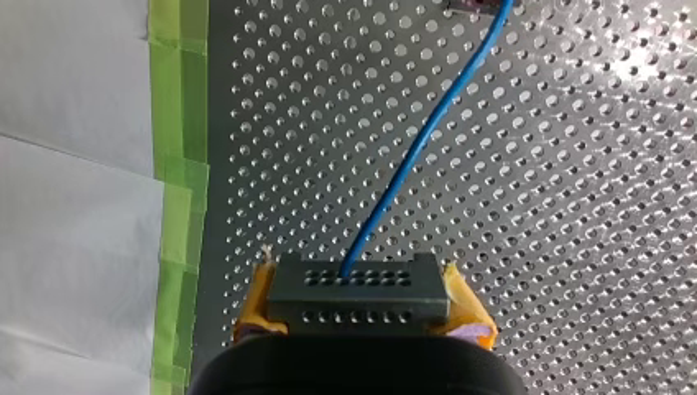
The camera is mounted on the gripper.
- What's the depth of the green tape at (x=176, y=124) in this frame? Tell me briefly.
- The distance between the lens and the green tape at (x=176, y=124) is 431mm.
- Less than 500mm from the camera: is that where the perforated table at (x=577, y=204) is? Reply YES or NO.
- YES.
- hey which is further back, pixel (x=604, y=58) or pixel (x=260, y=206)
Tell me briefly.
- From the camera's viewpoint, the farther of pixel (x=604, y=58) and pixel (x=260, y=206) is pixel (x=260, y=206).
- What depth would a depth sensor at the camera report for pixel (x=142, y=63)? Tell me briefly.
- The depth of pixel (x=142, y=63) is 416mm.
